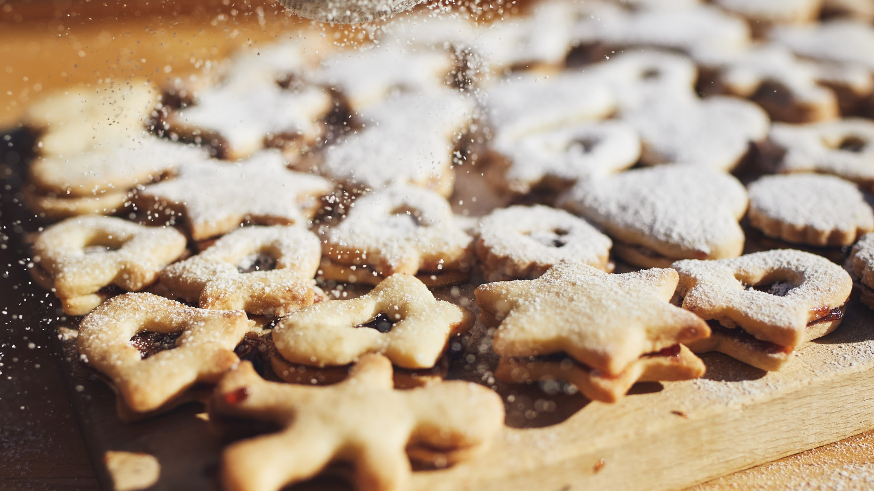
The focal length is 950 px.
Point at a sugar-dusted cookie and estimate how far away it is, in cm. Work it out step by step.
Pixel: (590, 320)
Opposite edges: (486, 315), (707, 328)
Span in pixels = √((707 − 486)² + (328 − 315)²) = 221 px
True span ≈ 5.4 cm
Distance from the camera = focal length × true span / span in pixels = 950 × 5.4 / 221 = 23.2 cm
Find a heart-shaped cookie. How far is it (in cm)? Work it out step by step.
Pixel: (665, 213)
Opposite edges: (557, 203), (738, 218)
Span in pixels = √((738 − 557)² + (218 − 203)²) = 182 px
True span ≈ 5.7 cm
Distance from the camera = focal length × true span / span in pixels = 950 × 5.7 / 182 = 29.8 cm
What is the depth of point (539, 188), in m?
0.333
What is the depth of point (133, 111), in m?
0.363
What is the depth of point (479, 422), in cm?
21.2
